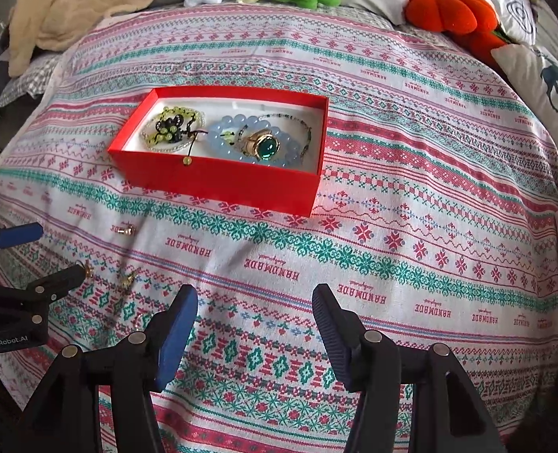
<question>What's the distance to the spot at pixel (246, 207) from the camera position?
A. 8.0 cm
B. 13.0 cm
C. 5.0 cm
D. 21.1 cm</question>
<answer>D</answer>
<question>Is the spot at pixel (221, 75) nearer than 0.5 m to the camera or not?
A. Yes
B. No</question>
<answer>A</answer>
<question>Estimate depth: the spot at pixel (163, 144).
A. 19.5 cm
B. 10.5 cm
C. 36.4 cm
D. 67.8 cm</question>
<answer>A</answer>
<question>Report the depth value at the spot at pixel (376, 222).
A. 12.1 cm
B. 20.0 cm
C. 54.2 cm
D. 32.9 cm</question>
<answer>B</answer>
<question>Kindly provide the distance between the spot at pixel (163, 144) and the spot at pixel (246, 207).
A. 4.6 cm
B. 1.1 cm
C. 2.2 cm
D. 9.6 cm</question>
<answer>D</answer>
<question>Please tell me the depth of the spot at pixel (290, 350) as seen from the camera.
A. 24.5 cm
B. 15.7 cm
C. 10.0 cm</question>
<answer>B</answer>
